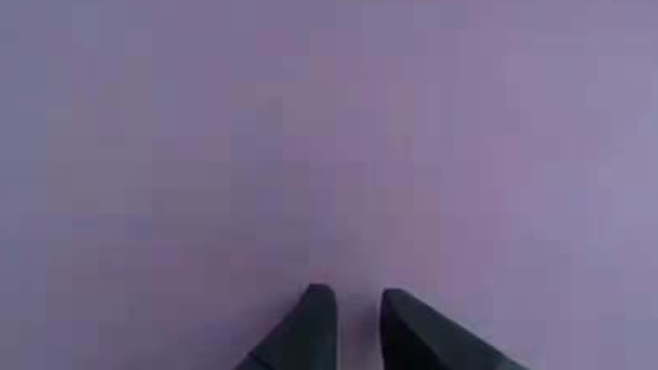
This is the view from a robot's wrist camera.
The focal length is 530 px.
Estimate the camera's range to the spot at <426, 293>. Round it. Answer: approx. 5 inches
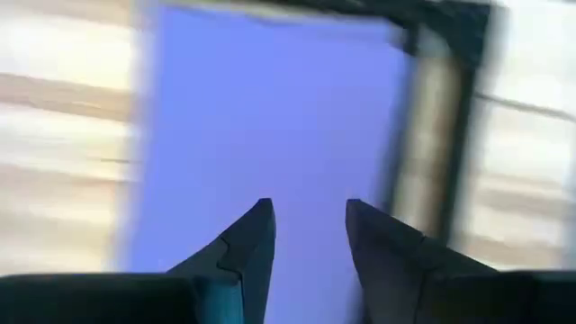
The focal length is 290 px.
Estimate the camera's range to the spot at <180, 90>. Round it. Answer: approx. 11 inches
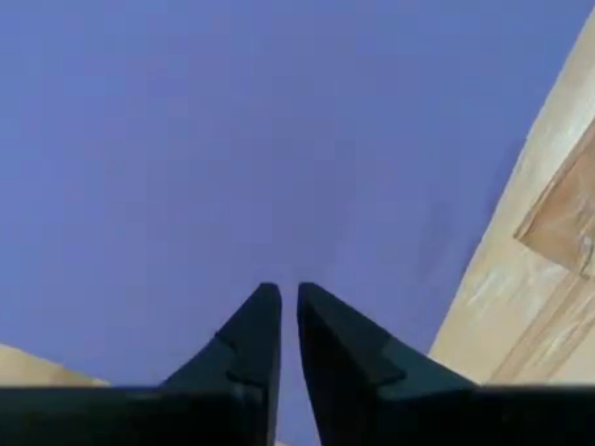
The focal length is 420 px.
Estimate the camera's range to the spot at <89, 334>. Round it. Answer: approx. 7 inches
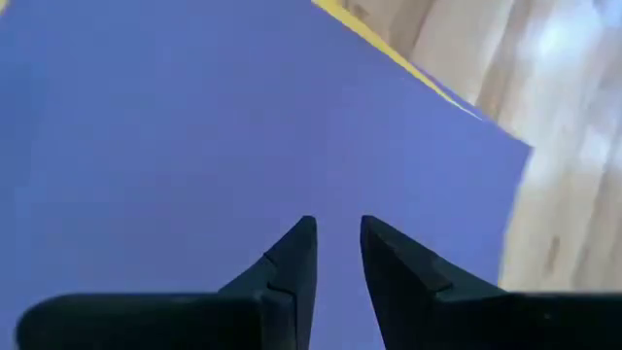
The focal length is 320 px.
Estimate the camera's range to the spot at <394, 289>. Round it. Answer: approx. 3 inches
